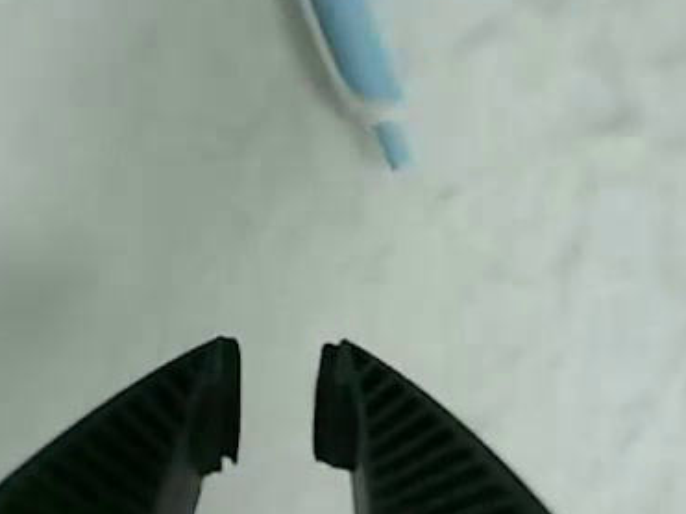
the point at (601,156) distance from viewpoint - 21.1 centimetres
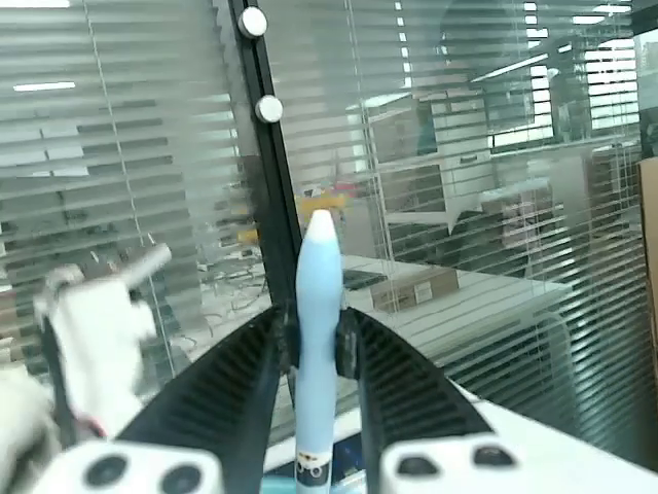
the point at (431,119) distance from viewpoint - 69.3 centimetres
